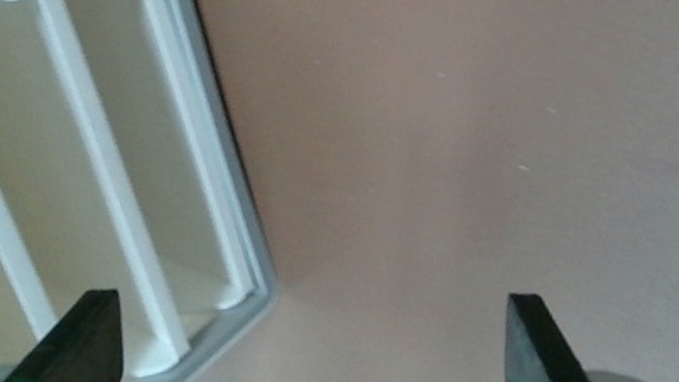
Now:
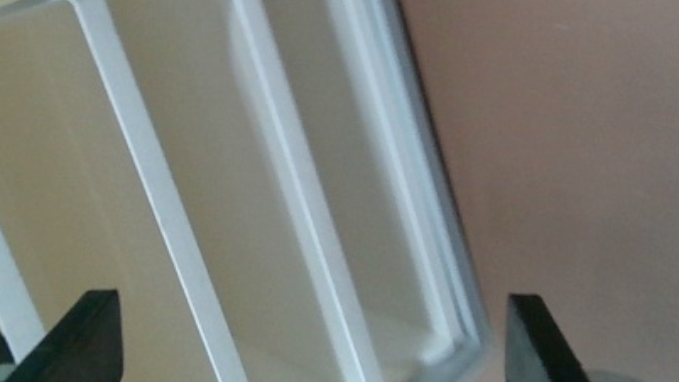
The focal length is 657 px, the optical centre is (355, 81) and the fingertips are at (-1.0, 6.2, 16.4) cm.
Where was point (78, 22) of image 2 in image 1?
out of view
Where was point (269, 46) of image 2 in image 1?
[82, 68]
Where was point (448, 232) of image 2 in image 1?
[241, 204]
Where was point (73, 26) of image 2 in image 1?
out of view
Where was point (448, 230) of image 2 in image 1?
[241, 202]
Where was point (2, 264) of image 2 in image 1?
out of view
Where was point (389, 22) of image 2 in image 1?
[191, 39]
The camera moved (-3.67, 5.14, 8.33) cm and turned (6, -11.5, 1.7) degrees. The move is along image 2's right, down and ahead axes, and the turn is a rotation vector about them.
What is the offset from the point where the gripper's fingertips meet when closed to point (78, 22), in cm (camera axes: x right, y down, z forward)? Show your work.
Same point in image 1: out of view, so can't triangulate
Depth ≈ 25.6 cm
Right of the camera = (x - centre x) · depth / focal length = (78 - 355) · 25.6 / 657 = -10.8 cm
Down from the camera = (y - centre y) · depth / focal length = (22 - 81) · 25.6 / 657 = -2.3 cm
From the fingertips = (right, down, depth) - fingertips = (-10.8, -2.3, 25.6) - (-1.0, 6.2, 16.4) = (-9.8, -8.5, 9.2) cm
Is that point where the fingertips would close? no
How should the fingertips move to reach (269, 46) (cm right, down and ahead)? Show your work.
Same point in image 1: (82, 68)
Lens distortion: small
With the camera's turn undone = (82, 68) rotated by (-6, 11.5, -1.7) degrees = (227, 142)
Disparity in y = 142 - 46 = 96 px
Pixels from centre = 142 - 81 = 61 px
Depth = (focal length · move down - pixels from centre · move ahead) / disparity = (657 · 5.14 - 61 · 8.33) / 96 = (3376.98 - 508.13) / 96 = 2868.85 / 96 = 29.9 cm
Right of the camera = (x - centre x) · depth / focal length = (269 - 355) · 29.9 / 657 = -3.9 cm
Down from the camera = (y - centre y) · depth / focal length = (46 - 81) · 29.9 / 657 = -1.6 cm
From the fingertips = (right, down, depth) - fingertips = (-3.9, -1.6, 29.9) - (-1.0, 6.2, 16.4) = (-2.9, -7.8, 13.5) cm
Is that point where the fingertips would close? no
